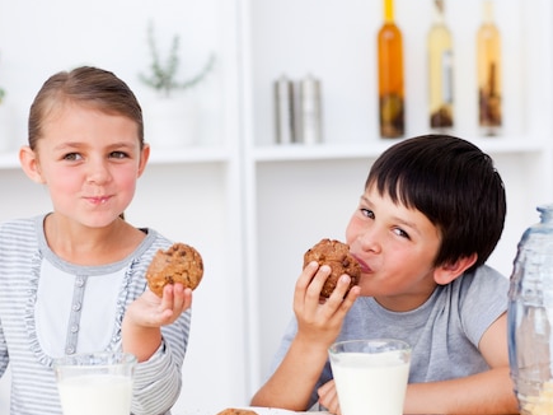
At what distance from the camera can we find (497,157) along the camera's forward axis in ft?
9.83

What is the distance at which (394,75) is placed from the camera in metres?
2.87

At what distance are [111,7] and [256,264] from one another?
2.51ft

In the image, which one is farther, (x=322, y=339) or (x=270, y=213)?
(x=270, y=213)

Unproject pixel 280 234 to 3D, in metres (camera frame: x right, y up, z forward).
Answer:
(0.01, -0.07, 2.98)

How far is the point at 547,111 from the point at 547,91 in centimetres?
5

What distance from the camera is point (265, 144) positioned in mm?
2934

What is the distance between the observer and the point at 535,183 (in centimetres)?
287

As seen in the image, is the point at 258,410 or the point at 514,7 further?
the point at 514,7

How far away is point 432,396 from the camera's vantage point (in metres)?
1.36

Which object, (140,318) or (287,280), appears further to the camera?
(287,280)

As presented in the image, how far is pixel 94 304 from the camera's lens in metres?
1.69

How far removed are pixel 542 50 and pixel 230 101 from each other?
0.77m

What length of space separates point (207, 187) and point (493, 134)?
74 cm

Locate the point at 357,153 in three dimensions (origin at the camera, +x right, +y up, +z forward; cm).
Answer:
(20, 13, 274)

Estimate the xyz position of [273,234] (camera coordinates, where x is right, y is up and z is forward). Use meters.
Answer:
(-0.01, -0.07, 2.98)

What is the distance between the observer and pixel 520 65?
2958mm

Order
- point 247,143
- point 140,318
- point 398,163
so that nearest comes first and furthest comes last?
point 140,318 → point 398,163 → point 247,143

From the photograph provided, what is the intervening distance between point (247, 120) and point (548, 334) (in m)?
1.56

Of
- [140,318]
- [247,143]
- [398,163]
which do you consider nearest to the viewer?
[140,318]

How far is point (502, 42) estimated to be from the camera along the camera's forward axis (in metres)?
2.98

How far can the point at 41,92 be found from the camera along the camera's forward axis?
5.51 ft

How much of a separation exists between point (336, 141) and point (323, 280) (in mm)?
1617
